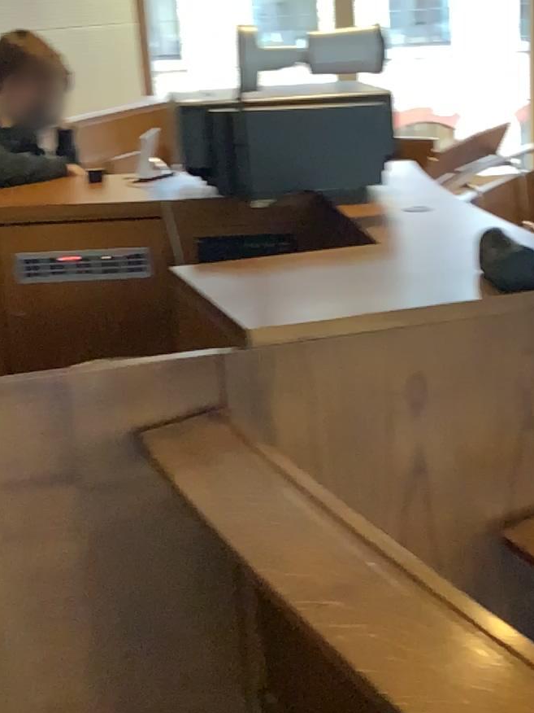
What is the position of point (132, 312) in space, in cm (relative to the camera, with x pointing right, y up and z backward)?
(-34, 11, -336)

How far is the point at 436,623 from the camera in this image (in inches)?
49.1

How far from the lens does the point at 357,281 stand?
2.29m

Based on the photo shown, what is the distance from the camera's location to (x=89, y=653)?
2.04m

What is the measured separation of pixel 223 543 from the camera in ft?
5.00

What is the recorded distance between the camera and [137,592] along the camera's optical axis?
6.69 ft

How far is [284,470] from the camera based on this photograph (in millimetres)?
1690

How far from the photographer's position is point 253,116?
3155 mm

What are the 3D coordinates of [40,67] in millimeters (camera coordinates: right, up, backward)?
(-670, 859, -3969)

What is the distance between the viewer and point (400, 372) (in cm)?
206

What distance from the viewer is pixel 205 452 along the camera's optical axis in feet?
5.79
